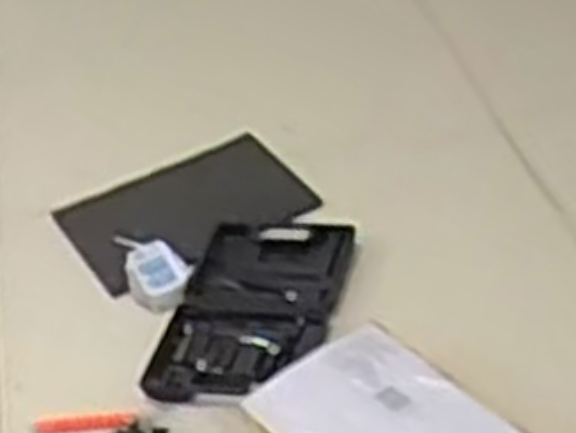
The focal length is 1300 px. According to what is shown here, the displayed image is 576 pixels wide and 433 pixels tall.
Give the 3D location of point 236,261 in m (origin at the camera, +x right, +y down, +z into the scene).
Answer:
(-0.070, 0.063, 1.819)

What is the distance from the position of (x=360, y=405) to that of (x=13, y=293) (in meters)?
0.574

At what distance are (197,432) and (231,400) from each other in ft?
0.181

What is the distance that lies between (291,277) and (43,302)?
0.335 m

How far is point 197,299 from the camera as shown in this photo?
5.867 ft

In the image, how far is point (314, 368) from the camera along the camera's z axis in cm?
151.5

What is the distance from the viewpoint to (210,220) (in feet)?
6.406

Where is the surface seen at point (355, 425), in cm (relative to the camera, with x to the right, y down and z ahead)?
(7.4, 23.1, 143.7)

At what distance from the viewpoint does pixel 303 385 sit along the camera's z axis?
4.896 ft

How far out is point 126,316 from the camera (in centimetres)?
179.7

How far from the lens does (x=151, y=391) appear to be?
1.656m

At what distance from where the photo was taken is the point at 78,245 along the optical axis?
6.301 ft

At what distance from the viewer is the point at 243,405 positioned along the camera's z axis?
5.121ft

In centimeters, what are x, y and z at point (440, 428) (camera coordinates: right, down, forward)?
(16.7, 23.3, 141.8)

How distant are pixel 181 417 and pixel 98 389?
133mm

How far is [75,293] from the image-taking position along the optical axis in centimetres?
182.9

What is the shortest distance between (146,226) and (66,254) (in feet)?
0.395

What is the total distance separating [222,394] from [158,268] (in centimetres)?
28.7
